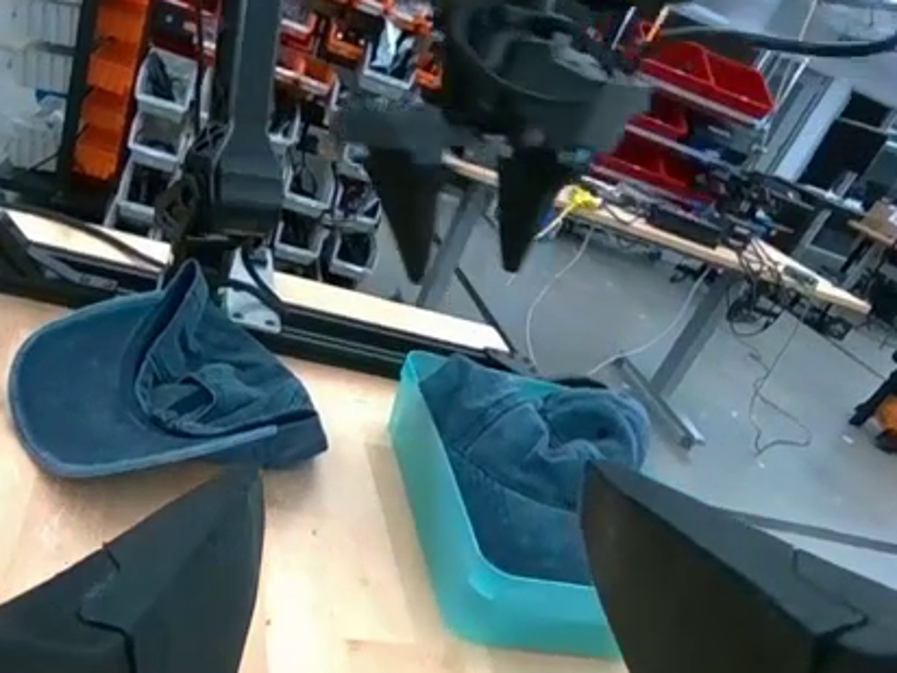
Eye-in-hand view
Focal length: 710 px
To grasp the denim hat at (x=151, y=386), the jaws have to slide left.
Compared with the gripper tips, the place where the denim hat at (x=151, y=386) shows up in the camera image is higher.
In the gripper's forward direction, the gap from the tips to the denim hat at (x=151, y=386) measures 39 centimeters.
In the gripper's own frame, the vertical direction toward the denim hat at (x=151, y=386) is down.
